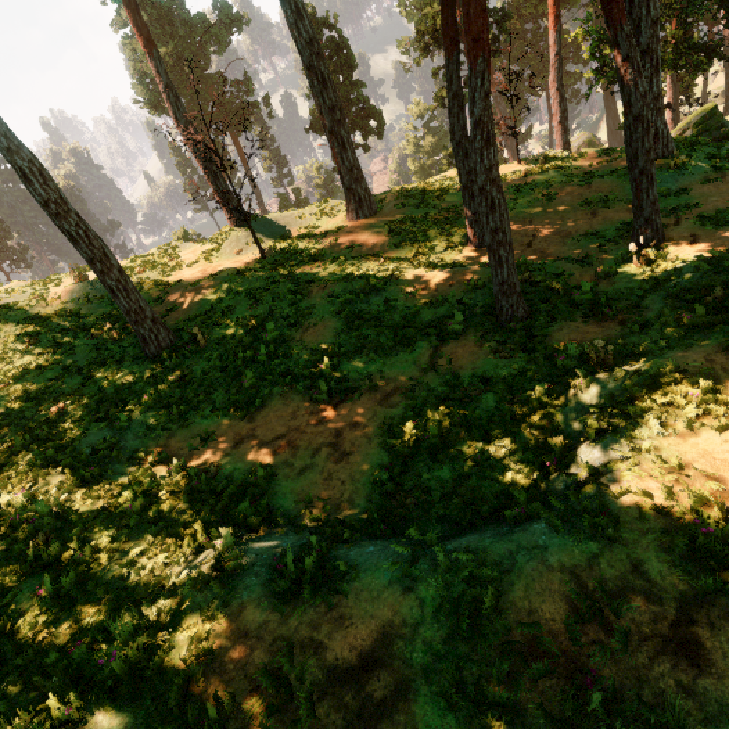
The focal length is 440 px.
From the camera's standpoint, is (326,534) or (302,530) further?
(302,530)

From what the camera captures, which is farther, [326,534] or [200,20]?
[200,20]

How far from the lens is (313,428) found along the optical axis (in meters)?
10.7

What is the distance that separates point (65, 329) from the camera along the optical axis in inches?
641

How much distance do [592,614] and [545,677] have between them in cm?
86

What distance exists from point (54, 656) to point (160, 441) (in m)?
6.19

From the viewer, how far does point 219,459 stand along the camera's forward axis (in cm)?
1048

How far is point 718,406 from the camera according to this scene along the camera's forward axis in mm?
6817

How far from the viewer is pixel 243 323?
570 inches

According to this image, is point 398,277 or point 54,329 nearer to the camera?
point 398,277

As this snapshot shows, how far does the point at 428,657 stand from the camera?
17.2ft

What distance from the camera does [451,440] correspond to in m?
9.29

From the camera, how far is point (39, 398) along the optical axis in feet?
43.3

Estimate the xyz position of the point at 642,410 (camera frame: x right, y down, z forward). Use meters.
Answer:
(4.45, 0.72, 7.28)

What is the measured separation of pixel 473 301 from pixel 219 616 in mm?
9807

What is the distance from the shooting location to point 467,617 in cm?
544

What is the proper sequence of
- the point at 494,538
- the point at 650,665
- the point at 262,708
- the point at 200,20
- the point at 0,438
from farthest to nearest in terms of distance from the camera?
the point at 200,20 > the point at 0,438 > the point at 494,538 > the point at 262,708 > the point at 650,665

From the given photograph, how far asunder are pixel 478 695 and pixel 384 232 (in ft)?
54.8

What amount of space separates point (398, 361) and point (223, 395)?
4.93 m

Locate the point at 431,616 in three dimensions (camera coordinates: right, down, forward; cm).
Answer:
(79, 295, 547)

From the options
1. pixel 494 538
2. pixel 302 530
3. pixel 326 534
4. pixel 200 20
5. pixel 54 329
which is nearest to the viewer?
pixel 494 538

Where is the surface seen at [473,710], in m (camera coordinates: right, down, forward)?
(1.11, 3.52, 4.81)

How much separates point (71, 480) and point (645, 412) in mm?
11564
